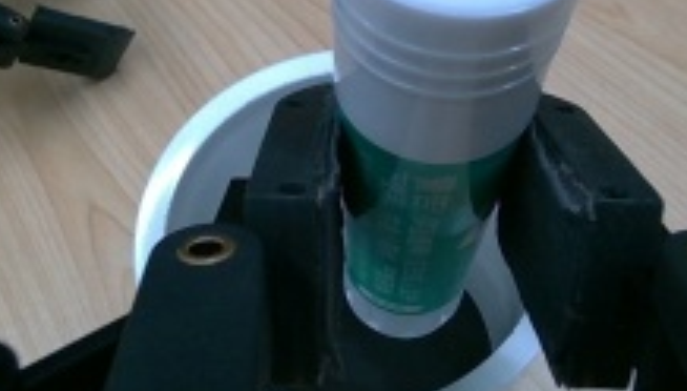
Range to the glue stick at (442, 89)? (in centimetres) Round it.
7
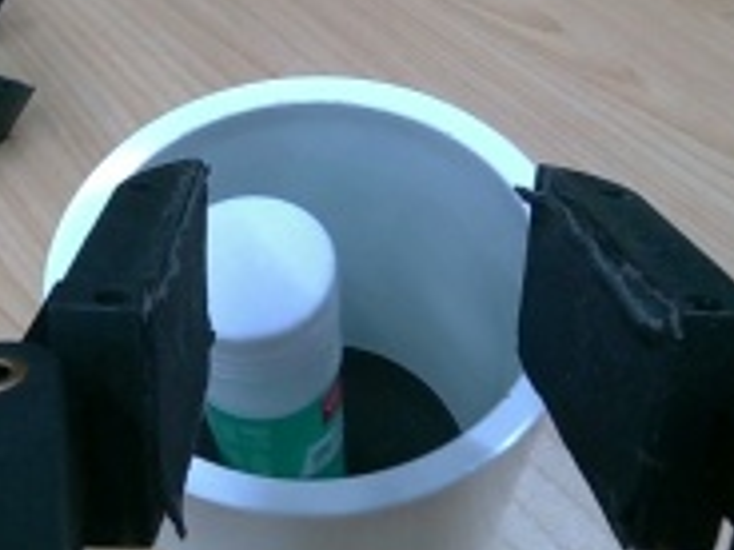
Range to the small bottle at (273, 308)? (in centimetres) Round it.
12
